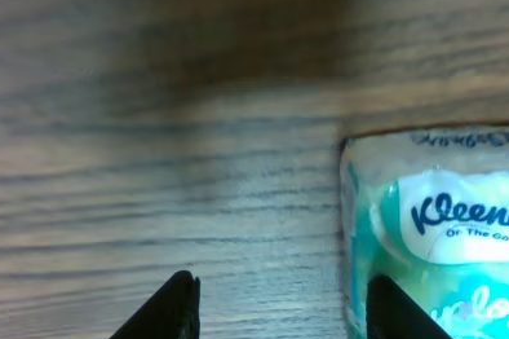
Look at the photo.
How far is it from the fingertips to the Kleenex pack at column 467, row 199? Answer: 43 mm
